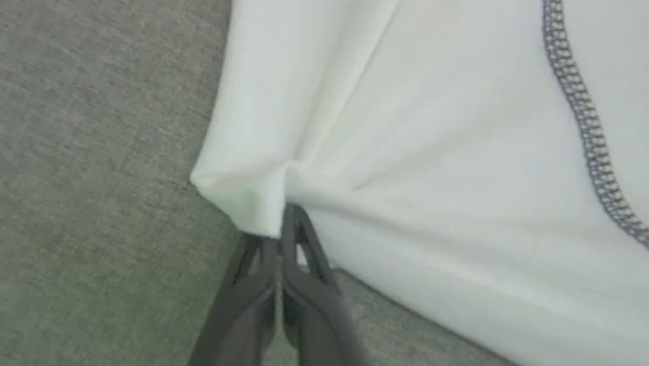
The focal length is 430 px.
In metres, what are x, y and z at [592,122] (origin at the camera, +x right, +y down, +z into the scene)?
(0.083, -0.019, 0.146)

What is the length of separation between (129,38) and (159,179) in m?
0.038

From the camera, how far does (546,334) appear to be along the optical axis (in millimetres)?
133

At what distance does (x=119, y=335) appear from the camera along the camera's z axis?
0.103m

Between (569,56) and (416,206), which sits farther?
(569,56)

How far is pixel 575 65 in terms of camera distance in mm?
145

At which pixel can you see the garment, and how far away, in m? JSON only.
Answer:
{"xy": [448, 109], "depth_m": 0.129}

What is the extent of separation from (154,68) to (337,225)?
0.064 metres

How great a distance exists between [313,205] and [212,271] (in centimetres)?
3.2

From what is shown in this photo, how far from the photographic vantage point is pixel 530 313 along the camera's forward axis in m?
0.133

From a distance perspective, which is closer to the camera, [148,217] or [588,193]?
[148,217]

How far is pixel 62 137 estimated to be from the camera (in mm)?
101

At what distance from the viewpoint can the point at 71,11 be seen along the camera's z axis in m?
0.102

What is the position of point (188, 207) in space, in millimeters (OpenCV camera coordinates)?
(-36, 6, 110)

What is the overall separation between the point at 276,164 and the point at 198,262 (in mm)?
33

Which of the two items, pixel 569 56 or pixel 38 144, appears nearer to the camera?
pixel 38 144

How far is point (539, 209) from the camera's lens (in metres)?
0.137

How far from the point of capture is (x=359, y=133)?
0.118 metres
